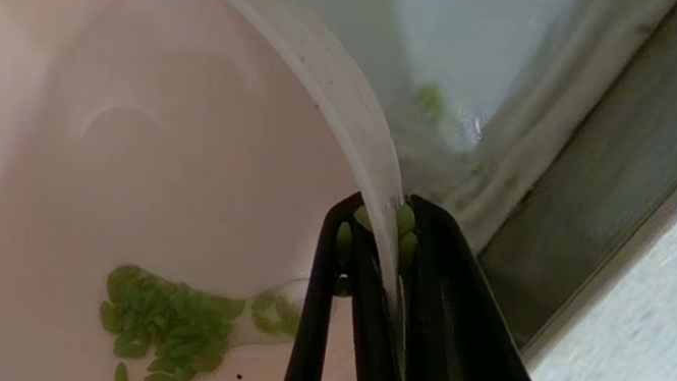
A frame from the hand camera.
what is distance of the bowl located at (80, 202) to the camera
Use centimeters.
The camera is 18.1 cm from the bowl located at (80, 202).
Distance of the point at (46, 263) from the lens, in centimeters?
Somewhere near 17.9 cm.
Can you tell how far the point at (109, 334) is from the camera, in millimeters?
Its depth is about 180 mm.
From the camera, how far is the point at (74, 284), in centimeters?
That's 18.1 cm.
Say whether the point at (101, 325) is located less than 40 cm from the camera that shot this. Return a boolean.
True
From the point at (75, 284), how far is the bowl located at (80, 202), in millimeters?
About 23 mm.
